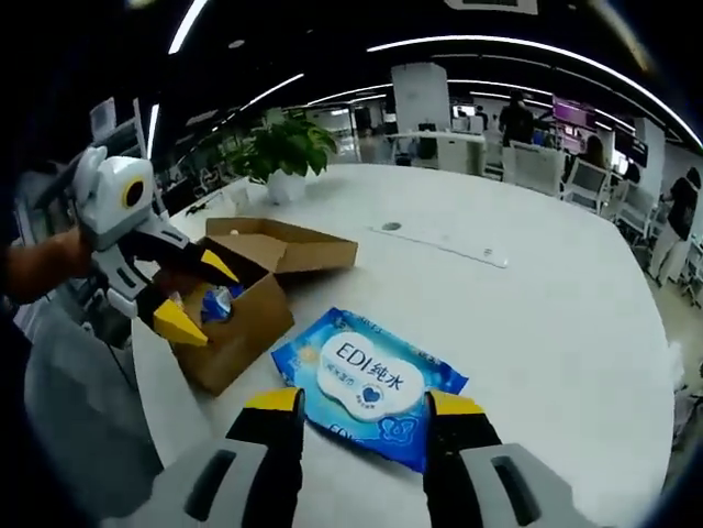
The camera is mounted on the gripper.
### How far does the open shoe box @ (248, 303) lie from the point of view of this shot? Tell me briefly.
Roughly 240 millimeters from the viewpoint.

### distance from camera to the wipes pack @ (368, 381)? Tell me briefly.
The depth is 200 millimeters.

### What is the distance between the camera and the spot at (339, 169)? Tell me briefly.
Roughly 1085 millimeters from the viewpoint.

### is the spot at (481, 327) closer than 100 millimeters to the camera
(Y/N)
N

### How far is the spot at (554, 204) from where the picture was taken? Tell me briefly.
Roughly 569 millimeters from the viewpoint.

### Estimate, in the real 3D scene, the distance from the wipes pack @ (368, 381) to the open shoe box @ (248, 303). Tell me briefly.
Just about 155 millimeters.

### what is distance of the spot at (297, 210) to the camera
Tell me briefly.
Somewhere near 671 millimeters.

